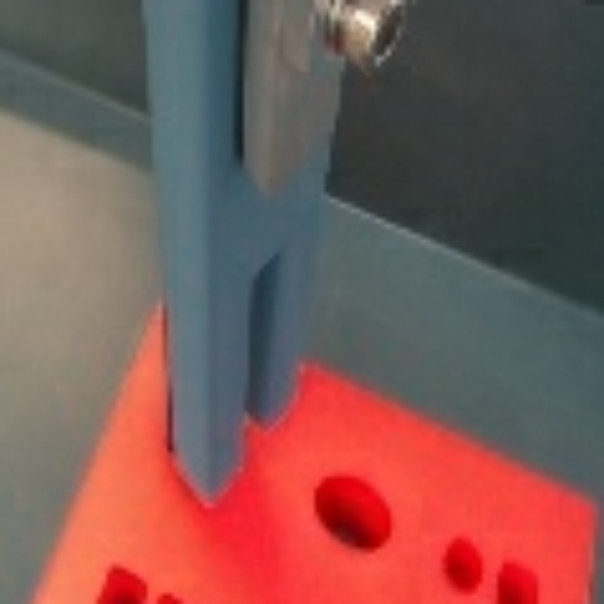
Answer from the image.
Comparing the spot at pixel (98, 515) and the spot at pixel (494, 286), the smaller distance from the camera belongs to the spot at pixel (98, 515).
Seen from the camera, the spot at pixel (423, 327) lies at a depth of 49.0 centimeters.
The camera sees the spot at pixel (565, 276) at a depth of 50.4 centimeters.
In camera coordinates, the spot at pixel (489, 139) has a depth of 47.1 centimeters.
